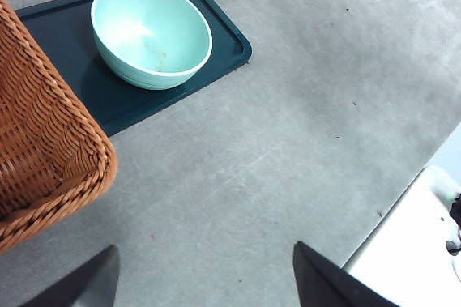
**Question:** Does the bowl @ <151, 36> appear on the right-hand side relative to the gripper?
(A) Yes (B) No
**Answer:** B

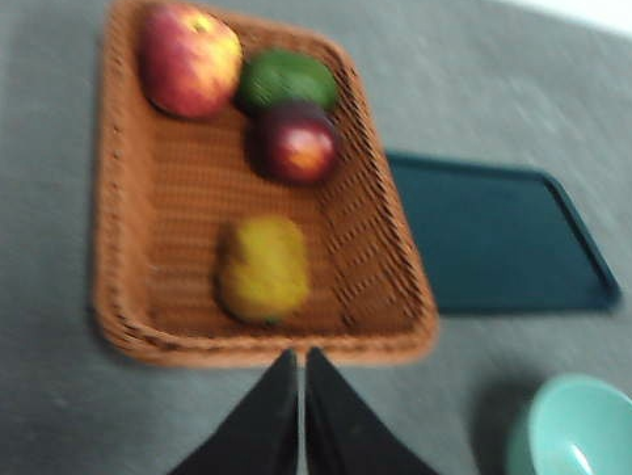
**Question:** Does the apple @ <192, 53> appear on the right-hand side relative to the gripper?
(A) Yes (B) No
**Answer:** B

